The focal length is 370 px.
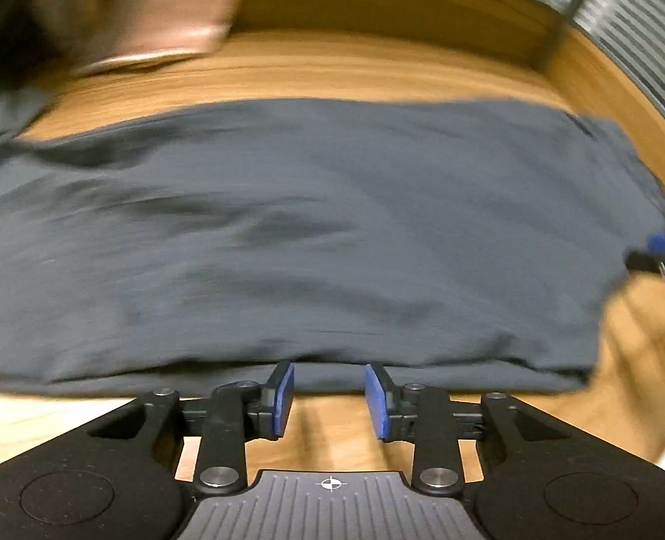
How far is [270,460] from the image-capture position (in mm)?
160

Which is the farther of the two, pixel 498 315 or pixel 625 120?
pixel 625 120

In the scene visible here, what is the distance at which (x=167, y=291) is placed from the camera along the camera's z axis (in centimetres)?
18.7

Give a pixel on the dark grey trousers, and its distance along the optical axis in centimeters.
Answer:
(285, 240), 22.3 centimeters

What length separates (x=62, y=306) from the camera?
6.50 inches

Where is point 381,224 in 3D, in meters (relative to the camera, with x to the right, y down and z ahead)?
(0.033, -0.031, 0.247)

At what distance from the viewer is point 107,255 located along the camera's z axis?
0.607ft

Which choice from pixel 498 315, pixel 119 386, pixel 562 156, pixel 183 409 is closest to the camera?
pixel 183 409

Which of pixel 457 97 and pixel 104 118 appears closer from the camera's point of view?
pixel 104 118

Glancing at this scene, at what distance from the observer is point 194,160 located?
0.231m

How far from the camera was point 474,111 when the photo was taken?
0.333 meters

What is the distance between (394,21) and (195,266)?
0.390 meters

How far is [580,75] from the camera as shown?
0.415 metres

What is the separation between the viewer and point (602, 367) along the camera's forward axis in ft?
0.768

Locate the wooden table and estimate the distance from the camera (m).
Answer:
[384,67], 0.350 m

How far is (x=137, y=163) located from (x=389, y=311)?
19.2 cm

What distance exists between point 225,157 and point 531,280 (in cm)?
23.4

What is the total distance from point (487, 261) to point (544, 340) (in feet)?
0.229

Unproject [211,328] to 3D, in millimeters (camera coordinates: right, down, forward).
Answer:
(-63, 31, 185)
